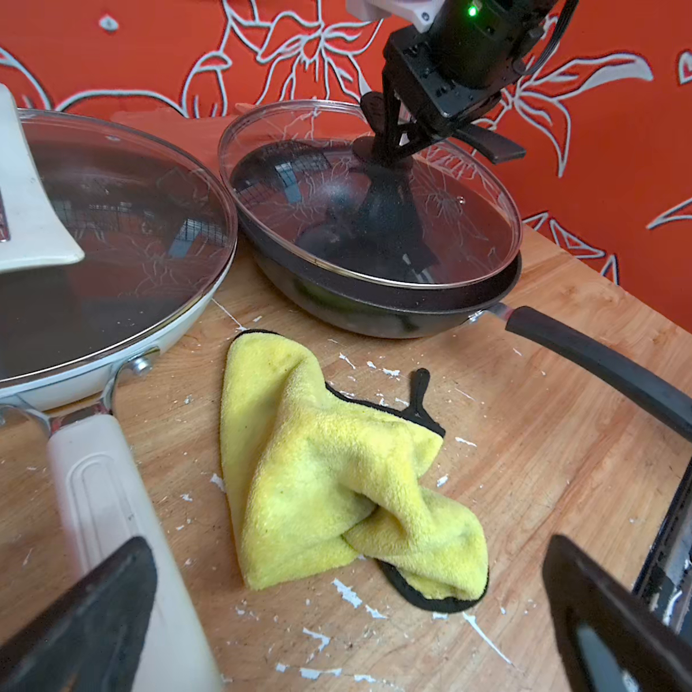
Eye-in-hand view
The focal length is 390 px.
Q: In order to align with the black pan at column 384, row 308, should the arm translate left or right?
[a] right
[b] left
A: [a]
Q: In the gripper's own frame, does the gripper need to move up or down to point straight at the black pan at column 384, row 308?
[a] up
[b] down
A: [b]
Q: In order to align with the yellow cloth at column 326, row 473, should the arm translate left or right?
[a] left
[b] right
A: [a]
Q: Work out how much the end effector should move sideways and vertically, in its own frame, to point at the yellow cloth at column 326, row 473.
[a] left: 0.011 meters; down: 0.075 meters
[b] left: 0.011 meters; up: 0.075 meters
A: [a]
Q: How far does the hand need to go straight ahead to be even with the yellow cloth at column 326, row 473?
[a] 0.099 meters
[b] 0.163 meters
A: [a]
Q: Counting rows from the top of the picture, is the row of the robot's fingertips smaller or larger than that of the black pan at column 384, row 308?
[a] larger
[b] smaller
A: [a]
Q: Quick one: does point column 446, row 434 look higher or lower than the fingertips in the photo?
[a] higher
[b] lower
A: [a]
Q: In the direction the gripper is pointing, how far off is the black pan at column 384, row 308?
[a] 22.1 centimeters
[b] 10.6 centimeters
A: [a]
